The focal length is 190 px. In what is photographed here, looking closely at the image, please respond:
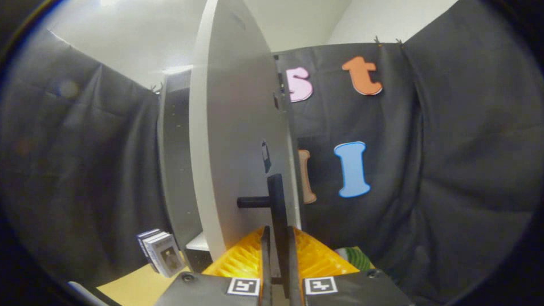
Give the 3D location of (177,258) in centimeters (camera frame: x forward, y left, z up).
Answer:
(67.9, 46.5, -58.6)

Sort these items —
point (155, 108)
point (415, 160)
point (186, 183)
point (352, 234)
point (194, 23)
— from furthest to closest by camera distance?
point (194, 23) > point (155, 108) > point (352, 234) > point (415, 160) > point (186, 183)

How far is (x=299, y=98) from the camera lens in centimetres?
92.0

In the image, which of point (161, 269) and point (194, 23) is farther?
point (194, 23)

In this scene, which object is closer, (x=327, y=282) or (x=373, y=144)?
(x=327, y=282)

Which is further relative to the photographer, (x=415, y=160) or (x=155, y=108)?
(x=155, y=108)

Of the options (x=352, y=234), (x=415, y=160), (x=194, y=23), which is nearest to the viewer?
(x=415, y=160)

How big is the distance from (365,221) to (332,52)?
3.550ft

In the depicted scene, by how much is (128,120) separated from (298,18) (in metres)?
2.025

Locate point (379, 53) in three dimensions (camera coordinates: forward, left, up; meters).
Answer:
(0.768, -0.588, 0.636)

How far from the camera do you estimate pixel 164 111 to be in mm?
446

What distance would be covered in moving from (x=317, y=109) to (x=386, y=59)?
0.526 m

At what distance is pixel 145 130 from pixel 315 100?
1015mm

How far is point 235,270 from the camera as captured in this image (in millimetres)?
83

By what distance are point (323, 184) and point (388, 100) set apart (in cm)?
59.5

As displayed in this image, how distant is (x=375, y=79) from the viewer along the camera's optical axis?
0.780m

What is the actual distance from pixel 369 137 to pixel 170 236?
3.566 feet

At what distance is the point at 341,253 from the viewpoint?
0.657 metres

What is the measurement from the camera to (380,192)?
784mm

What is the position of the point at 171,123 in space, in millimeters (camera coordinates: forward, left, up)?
(480, 292, 98)

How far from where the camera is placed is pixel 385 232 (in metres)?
0.781

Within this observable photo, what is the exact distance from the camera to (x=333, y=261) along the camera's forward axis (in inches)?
3.39

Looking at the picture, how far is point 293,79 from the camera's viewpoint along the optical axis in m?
0.926
